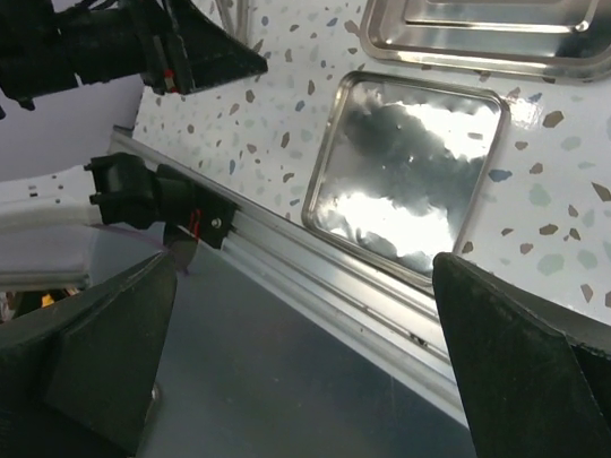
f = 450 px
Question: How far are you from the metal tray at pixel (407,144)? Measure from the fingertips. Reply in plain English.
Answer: The separation between the fingertips and the metal tray at pixel (407,144) measures 324 millimeters.

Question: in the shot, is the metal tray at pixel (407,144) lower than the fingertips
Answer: No.

